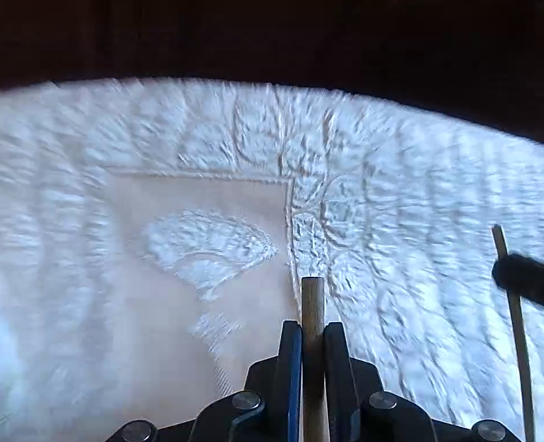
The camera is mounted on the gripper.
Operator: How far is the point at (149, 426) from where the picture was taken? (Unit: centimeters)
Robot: 6.6
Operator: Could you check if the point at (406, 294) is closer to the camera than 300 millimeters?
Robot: yes
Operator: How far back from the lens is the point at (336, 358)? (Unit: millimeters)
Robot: 95
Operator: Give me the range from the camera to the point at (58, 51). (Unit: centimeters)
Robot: 42.9
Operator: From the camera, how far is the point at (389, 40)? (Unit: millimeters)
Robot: 600
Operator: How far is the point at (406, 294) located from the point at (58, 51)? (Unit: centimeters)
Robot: 56.8
